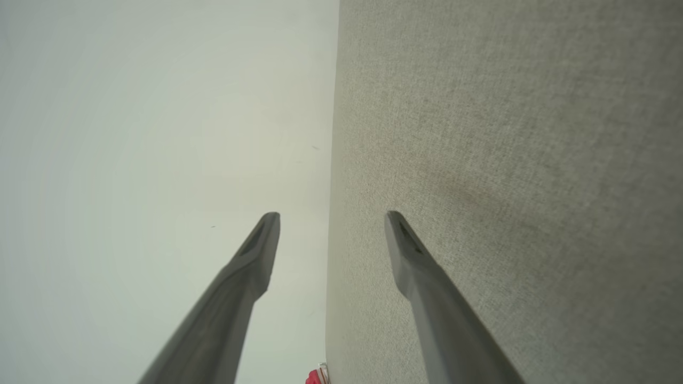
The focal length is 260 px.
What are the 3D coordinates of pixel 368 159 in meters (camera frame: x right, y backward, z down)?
(0.023, -0.219, -0.026)

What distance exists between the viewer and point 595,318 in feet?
0.249

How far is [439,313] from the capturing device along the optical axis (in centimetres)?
6.6

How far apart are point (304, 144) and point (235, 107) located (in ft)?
0.484

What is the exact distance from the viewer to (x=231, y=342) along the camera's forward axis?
0.063m

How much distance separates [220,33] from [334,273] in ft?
1.389

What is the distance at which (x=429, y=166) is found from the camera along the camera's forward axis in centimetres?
14.3

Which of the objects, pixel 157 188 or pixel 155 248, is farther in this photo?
pixel 155 248

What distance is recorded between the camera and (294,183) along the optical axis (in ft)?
1.913

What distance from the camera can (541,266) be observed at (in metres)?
0.091

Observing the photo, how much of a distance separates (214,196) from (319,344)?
653mm

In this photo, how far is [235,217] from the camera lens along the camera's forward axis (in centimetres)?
59.2

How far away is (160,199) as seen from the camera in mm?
534

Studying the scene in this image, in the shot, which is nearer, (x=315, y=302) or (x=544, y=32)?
(x=544, y=32)

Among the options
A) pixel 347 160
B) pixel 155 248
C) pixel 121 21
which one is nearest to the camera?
pixel 347 160

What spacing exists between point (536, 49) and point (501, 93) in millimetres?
18

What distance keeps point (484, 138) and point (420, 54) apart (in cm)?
6.5

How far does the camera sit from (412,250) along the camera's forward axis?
0.282 ft

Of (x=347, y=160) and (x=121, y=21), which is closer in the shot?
(x=347, y=160)

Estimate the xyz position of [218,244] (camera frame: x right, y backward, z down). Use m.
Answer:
(-0.290, -0.617, 0.128)

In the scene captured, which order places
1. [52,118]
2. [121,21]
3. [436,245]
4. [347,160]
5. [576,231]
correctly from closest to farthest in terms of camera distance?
1. [576,231]
2. [436,245]
3. [347,160]
4. [121,21]
5. [52,118]

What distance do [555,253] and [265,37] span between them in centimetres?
49.2

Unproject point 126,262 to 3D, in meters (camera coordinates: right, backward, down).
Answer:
(-0.496, -0.588, 0.168)
